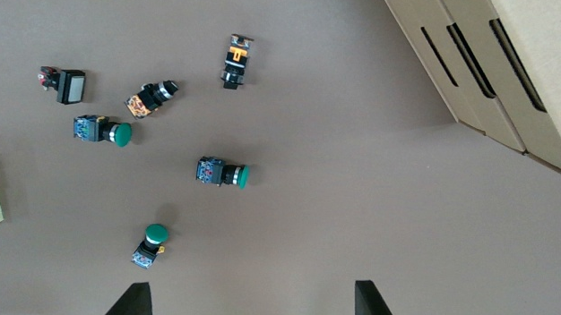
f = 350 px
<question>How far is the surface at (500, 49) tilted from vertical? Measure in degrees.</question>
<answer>around 1°</answer>
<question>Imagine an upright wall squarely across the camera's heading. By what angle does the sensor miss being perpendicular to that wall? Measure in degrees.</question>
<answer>around 19°</answer>
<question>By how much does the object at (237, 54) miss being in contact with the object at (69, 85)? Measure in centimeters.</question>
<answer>around 20.6 cm</answer>
